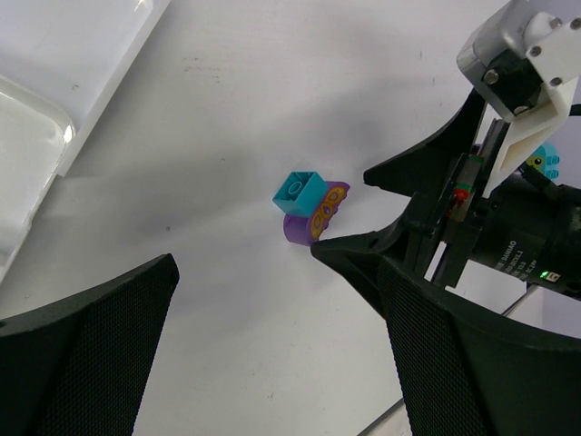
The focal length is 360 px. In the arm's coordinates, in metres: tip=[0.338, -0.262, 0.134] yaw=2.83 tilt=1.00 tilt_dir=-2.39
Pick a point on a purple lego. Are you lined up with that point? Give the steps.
Purple lego: at (303, 231)
Where the gripper would land, going straight down: (176, 236)
Gap right in the picture ≈ 0.095 m
Gap up in the picture ≈ 0.001 m
Picture right, in the arm's axes = (cos(yaw), sin(yaw)) = (cos(2.83), sin(2.83)) = (-0.952, 0.307)
Picture up, in the arm's axes = (-sin(yaw), cos(yaw)) = (-0.307, -0.952)
Move = gap right * picture right + gap up * picture up = 0.095 * (-0.952, 0.307) + 0.001 * (-0.307, -0.952) = (-0.091, 0.028) m
Target = tip + move = (0.338, -0.262) + (-0.091, 0.028) = (0.247, -0.234) m
Length of the move = sqrt((-0.091)^2 + 0.028^2) = 0.095 m
Lined up (within 0.02 m)? 0.095 >= 0.02, so no
